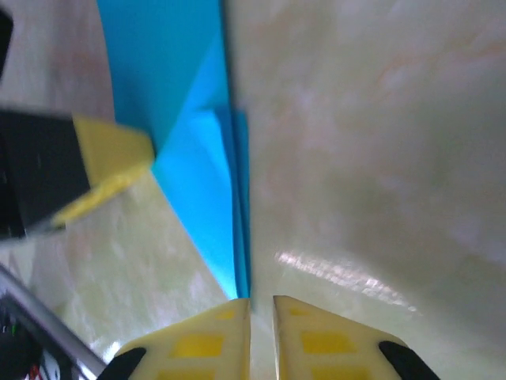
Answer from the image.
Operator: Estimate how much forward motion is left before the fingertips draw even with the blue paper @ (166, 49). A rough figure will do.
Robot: 10 cm.
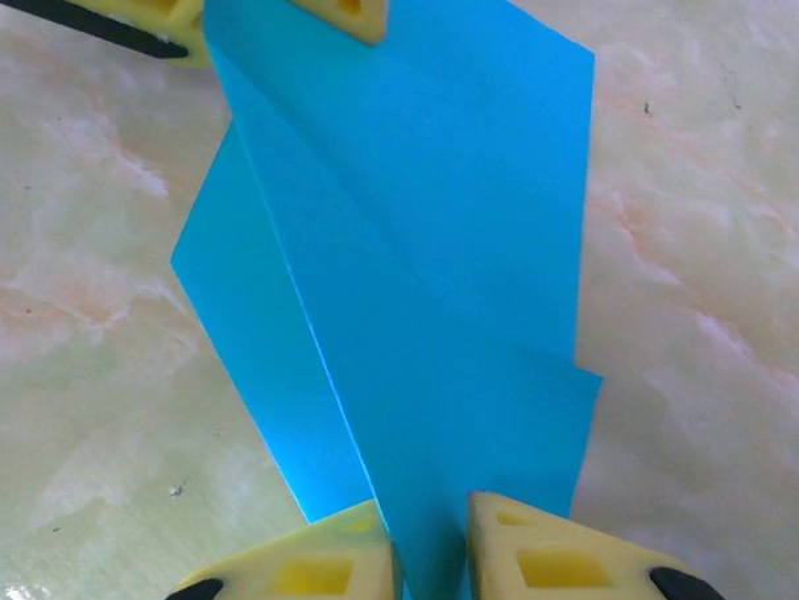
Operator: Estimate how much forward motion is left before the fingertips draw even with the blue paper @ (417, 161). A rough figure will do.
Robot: 6 cm.
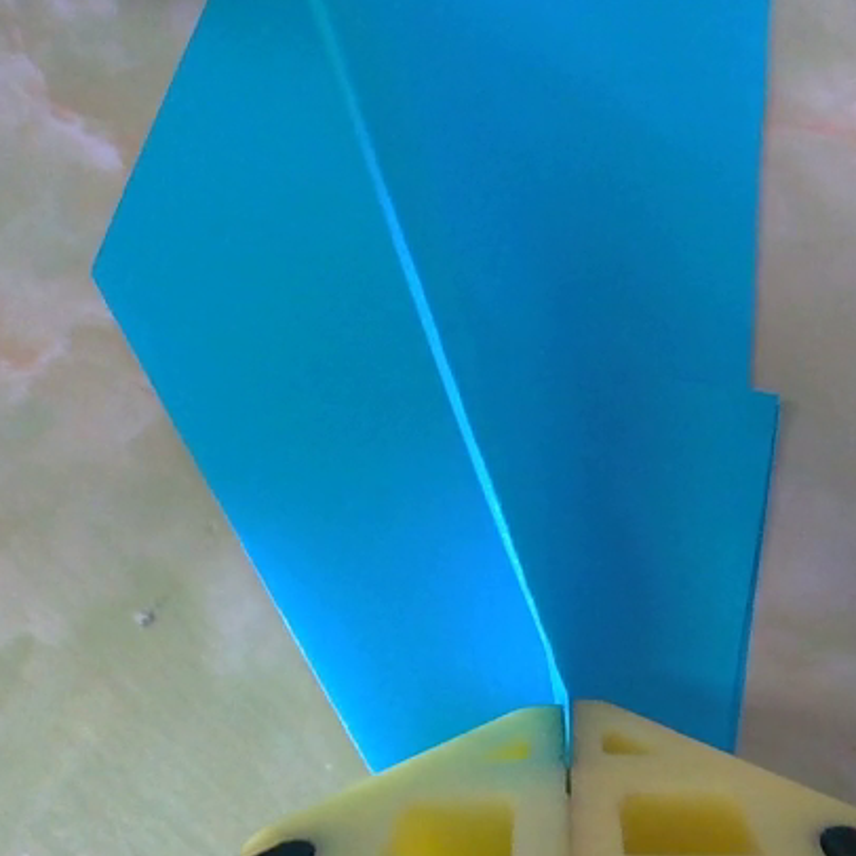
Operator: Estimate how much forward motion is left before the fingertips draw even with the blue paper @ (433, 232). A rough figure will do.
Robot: 5 cm.
